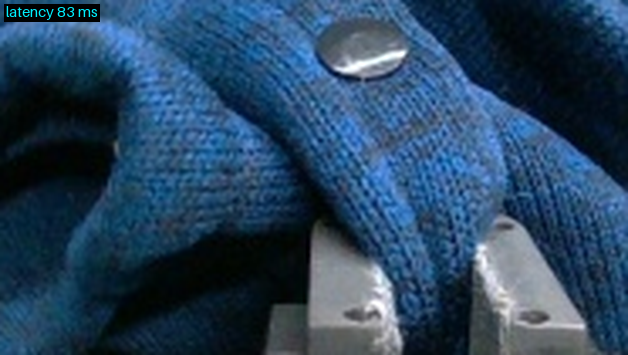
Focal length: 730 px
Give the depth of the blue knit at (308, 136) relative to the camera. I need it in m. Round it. Depth: 0.09 m.
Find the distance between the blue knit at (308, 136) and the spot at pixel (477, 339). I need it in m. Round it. 0.03 m or so.
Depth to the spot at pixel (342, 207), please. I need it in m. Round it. Looks like 0.09 m.
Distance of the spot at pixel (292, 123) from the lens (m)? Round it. Close to 0.09 m.
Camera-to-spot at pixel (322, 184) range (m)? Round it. Estimated at 0.09 m.
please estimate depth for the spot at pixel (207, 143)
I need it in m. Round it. That's 0.09 m.
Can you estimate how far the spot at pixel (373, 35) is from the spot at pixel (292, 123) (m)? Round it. approx 0.02 m
